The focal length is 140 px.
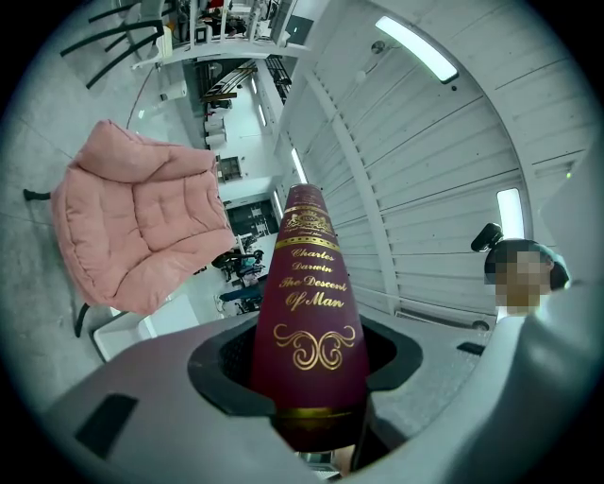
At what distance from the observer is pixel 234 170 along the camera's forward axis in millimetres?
4265

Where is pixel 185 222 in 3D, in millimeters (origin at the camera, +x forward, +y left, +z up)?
(673, 668, 108)

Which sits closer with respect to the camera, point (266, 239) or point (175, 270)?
point (175, 270)

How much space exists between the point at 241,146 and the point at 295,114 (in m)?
2.296

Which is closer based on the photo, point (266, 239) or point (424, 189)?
point (424, 189)

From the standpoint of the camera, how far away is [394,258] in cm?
216.0

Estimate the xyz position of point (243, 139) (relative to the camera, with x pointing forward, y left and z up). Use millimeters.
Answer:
(4253, 2117, 3649)

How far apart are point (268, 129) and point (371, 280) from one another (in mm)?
5867

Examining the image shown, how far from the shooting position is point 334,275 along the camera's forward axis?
81 mm

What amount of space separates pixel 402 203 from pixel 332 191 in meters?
1.601

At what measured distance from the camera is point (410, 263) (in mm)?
1900

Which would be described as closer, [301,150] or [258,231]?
[301,150]

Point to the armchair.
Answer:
(140,227)

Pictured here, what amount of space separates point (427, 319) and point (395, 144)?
2604mm

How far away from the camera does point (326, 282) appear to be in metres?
0.075

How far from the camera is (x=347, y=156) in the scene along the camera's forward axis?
2129 mm

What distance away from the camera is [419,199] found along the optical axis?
1503 millimetres

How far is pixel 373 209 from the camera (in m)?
2.132
